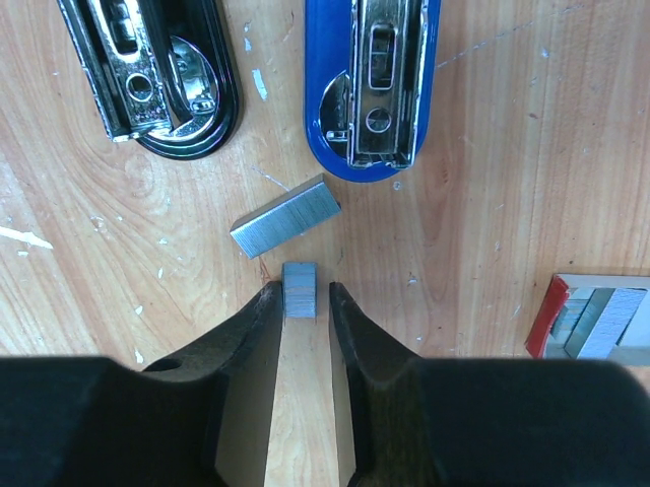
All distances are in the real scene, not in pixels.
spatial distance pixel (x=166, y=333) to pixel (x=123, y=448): 132 mm
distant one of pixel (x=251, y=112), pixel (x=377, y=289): pixel (x=377, y=289)
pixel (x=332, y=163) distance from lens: 121 mm
